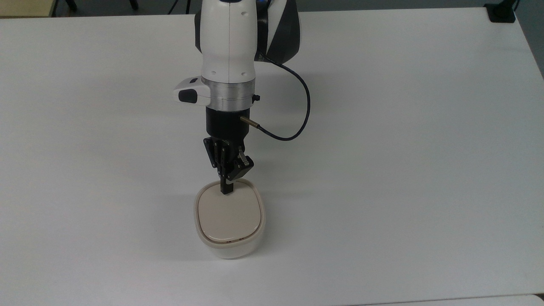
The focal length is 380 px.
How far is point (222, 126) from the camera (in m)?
0.621
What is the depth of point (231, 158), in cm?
66.1
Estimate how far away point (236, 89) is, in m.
0.588
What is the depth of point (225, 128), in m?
0.623
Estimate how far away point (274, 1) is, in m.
0.648
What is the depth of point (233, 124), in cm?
62.2
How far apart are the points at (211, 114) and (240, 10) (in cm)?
17.3
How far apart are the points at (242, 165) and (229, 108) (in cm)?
10.1
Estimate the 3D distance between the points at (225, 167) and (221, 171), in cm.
2.7
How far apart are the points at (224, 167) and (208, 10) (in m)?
0.265
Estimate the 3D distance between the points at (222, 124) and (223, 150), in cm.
5.5
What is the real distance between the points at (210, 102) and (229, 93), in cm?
3.7
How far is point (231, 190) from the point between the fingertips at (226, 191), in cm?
1.5
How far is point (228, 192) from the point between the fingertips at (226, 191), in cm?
1.6
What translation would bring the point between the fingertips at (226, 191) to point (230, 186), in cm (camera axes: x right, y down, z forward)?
0.9, -1.2, -2.0
